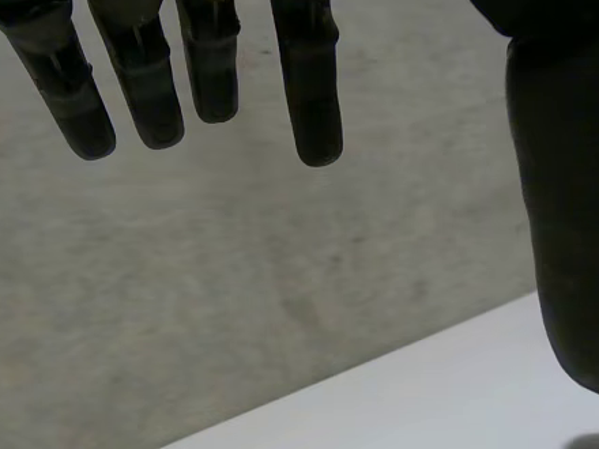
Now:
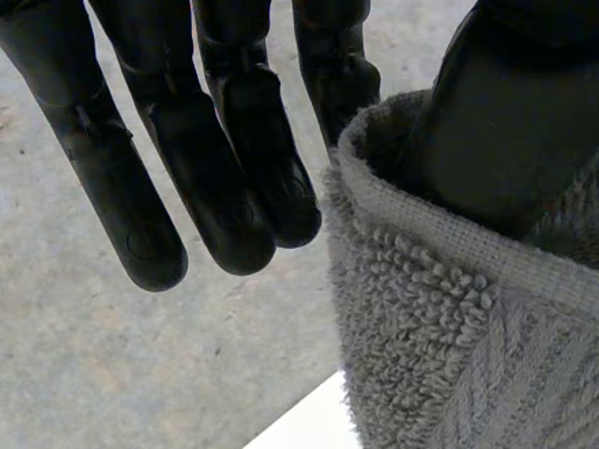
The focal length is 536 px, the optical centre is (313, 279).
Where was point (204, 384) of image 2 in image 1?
[97, 402]
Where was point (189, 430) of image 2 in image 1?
[70, 439]
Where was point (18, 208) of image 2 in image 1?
out of view
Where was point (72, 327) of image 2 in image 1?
out of view
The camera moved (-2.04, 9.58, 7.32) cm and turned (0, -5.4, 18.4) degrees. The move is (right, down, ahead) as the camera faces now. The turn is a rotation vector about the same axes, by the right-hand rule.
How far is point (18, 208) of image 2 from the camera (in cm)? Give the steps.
Match in image 1: out of view, so can't triangulate
Estimated depth ≈ 51.5 cm
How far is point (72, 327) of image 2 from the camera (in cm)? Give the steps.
Match in image 1: out of view, so can't triangulate
Estimated depth ≈ 52.9 cm
